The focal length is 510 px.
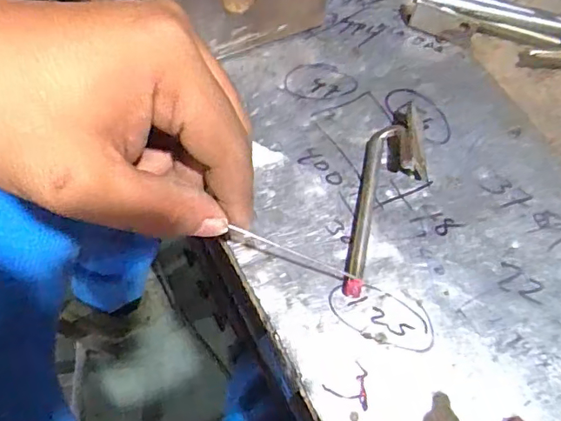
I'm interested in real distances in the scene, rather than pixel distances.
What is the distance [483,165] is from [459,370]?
11.7cm

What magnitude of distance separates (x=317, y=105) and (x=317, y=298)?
11.9 cm

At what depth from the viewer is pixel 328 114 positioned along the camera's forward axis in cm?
30.7

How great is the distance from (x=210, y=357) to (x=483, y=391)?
790mm

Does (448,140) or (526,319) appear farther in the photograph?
(448,140)

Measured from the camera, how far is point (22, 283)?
385 millimetres

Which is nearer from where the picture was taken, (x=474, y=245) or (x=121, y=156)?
(x=121, y=156)

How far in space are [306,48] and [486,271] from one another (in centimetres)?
17.4

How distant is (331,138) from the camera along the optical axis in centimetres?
30.1

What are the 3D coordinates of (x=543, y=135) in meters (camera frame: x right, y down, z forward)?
(0.154, -0.044, 0.301)

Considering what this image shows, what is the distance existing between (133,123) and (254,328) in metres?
0.839

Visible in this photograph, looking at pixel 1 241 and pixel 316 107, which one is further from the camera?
pixel 1 241

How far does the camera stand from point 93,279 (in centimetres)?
77.4

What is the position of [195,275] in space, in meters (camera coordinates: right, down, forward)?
(-0.174, 0.132, 1.045)

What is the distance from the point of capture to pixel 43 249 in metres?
0.402

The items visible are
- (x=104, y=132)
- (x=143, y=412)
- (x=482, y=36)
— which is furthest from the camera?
(x=143, y=412)

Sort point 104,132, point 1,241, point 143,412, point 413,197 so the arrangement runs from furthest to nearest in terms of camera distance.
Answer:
point 143,412 > point 1,241 > point 413,197 > point 104,132

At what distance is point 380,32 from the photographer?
1.096ft

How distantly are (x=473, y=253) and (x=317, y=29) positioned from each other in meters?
0.172

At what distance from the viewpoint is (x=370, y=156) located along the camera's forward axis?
0.289 m

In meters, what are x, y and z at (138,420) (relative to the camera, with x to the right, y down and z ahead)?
(-0.269, 0.399, 0.975)

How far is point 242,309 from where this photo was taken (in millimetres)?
997

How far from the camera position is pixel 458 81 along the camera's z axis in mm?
317
